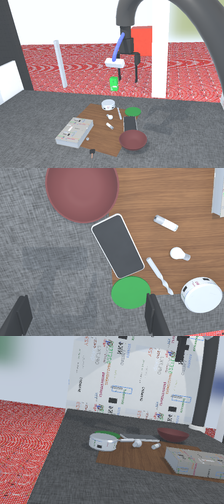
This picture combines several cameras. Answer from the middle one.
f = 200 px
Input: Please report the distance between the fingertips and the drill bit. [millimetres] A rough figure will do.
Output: 363
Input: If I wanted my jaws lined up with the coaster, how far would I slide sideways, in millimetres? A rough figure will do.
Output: right: 78
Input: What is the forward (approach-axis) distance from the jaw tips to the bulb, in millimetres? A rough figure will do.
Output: 281
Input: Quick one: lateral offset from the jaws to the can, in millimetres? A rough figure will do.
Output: right: 234
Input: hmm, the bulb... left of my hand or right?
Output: right
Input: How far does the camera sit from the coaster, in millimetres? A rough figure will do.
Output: 487
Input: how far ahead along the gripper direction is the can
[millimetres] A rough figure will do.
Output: 270
